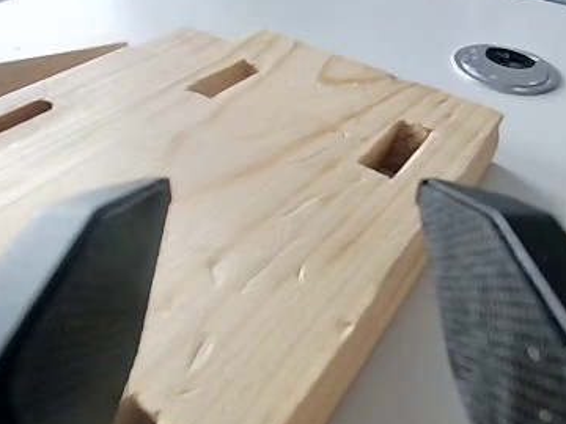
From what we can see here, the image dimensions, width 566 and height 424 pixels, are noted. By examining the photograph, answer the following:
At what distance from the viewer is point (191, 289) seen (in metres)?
0.127

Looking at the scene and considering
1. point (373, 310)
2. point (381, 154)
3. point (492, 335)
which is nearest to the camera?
point (492, 335)

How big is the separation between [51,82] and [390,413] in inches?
7.14

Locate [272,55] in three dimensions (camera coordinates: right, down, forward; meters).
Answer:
(-0.005, -0.076, 0.226)

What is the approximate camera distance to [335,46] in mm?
291

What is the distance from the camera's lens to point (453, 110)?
0.194 m

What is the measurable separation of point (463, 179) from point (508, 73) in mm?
132

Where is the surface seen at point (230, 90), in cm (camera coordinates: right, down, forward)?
(-2.3, -5.3, 20.2)

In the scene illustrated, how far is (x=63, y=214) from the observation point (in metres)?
0.075

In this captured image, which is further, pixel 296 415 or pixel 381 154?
pixel 381 154

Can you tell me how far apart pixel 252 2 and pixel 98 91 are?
18.4 cm

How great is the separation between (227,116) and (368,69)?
75 mm

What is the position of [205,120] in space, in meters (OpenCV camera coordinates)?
(-0.030, -0.036, 0.184)

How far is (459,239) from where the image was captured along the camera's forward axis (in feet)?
0.271

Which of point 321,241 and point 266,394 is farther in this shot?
point 321,241

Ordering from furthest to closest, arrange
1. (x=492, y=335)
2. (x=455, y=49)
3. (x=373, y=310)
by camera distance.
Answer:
(x=455, y=49), (x=373, y=310), (x=492, y=335)

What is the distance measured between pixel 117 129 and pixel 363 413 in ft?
0.418

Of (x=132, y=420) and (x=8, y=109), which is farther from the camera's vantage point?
(x=8, y=109)

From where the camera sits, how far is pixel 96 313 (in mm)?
73

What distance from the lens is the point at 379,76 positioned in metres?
0.213

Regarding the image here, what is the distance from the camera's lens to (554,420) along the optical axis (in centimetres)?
5.9

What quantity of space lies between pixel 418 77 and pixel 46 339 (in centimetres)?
24.7

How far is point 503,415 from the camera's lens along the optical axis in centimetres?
7.0
